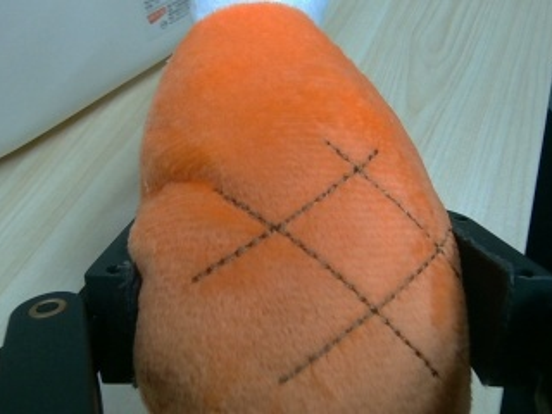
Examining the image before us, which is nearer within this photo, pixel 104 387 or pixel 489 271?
pixel 489 271

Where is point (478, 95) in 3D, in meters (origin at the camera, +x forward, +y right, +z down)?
(0.212, 0.114, -0.063)

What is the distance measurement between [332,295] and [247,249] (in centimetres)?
1.6

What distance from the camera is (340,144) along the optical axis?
0.226ft

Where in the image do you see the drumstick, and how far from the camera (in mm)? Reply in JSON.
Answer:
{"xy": [288, 250], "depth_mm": 63}

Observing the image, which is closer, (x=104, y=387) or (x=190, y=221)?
(x=190, y=221)

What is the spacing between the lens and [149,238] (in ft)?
0.223

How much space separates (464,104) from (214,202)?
0.191 metres

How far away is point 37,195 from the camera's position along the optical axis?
0.514 feet

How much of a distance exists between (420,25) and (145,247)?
9.18 inches

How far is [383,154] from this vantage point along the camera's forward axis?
71mm

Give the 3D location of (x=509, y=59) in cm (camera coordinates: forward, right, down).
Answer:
(22.9, 14.1, -8.9)

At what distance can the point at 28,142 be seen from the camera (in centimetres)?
16.7

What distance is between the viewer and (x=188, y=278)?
63 millimetres

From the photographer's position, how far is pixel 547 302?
0.068 m

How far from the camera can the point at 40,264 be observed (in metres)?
0.145

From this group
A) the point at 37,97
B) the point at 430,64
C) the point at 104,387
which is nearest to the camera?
the point at 104,387
